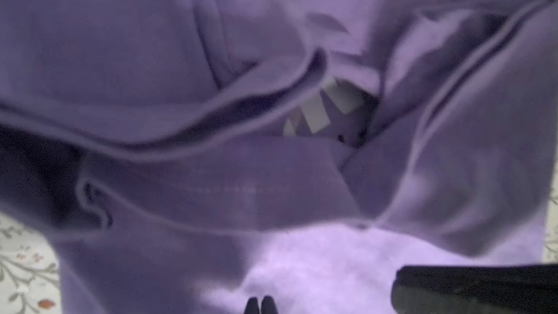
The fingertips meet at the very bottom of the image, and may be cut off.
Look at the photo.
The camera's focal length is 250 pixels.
Prompt: Give me the side offset to the lavender cloth near (x=150, y=56), measured from the fingertips. (Unit: cm) A rough figure will do.
Response: 3 centimetres to the left.

Prompt: What is the depth gap between the gripper fingertips and the lavender cloth near (x=150, y=56), along the approach direction only, in cm? A rough figure will do.
Response: Roughly 3 centimetres.

